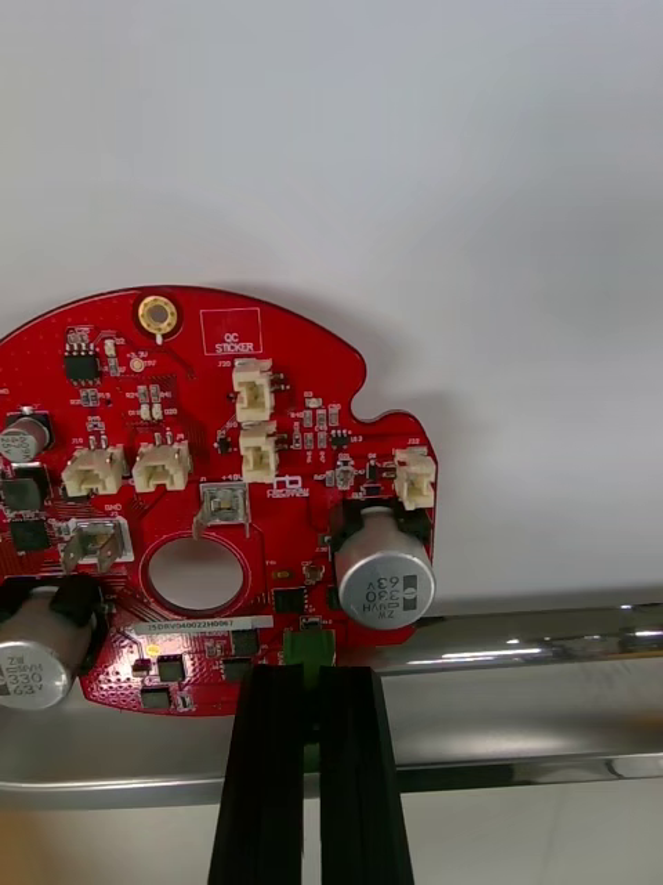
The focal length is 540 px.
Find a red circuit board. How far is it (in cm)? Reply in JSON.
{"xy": [314, 382], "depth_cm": 10.1}
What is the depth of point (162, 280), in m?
0.10
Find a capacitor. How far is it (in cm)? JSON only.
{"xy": [379, 575], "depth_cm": 10.2}
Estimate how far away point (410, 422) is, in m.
0.11
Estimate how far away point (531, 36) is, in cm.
8.5
